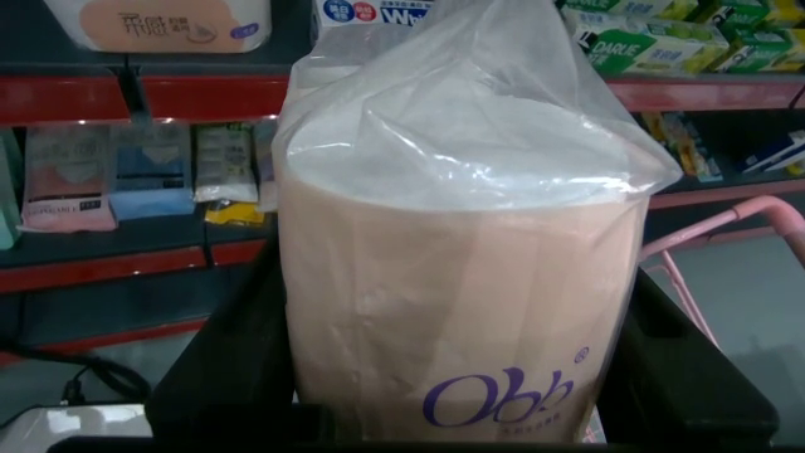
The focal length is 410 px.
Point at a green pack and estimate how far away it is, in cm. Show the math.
Pixel: (759, 45)
Edges: (752, 71), (753, 30)
Apparent size = sqrt((753 - 752)**2 + (71 - 30)**2) = 41 px
Physical size ~ 5.3 cm
Depth = focal length * physical size / apparent size = 410 * 5.3 / 41 = 53.0 cm
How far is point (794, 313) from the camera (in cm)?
135.5
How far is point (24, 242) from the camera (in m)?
0.626
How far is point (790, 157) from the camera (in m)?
0.947
